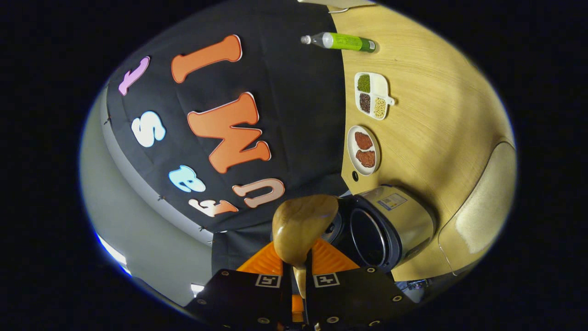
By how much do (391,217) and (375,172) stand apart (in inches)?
12.32

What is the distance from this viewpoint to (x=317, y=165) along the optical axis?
0.84 meters

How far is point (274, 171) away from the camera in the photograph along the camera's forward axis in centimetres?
78.9

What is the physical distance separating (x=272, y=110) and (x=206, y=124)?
29.1 centimetres

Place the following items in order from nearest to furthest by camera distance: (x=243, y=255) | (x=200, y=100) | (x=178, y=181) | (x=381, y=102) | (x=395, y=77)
(x=395, y=77) → (x=381, y=102) → (x=200, y=100) → (x=178, y=181) → (x=243, y=255)

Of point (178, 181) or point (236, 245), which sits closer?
point (178, 181)

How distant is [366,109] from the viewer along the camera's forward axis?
407 mm

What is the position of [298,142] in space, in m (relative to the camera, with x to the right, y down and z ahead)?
(0.017, -0.145, 0.700)

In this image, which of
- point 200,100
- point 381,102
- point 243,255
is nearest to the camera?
point 381,102

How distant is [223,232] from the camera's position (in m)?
1.13

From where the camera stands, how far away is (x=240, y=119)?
55.2 centimetres

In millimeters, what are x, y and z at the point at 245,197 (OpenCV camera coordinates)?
(-310, 206, 870)

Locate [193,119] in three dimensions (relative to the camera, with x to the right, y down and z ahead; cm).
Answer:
(-43.7, -23.8, 48.7)

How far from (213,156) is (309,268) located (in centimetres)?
70.1

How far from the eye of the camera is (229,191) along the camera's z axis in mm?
807

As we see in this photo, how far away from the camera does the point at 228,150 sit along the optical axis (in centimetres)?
63.2

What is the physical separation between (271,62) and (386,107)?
1.433 ft

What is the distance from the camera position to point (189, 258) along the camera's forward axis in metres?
1.19

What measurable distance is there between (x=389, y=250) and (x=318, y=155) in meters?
0.63

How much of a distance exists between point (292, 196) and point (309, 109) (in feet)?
2.07

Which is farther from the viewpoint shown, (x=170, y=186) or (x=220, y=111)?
(x=170, y=186)

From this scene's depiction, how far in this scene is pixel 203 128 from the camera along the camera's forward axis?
528 mm

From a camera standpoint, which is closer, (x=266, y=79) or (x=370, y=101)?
(x=370, y=101)
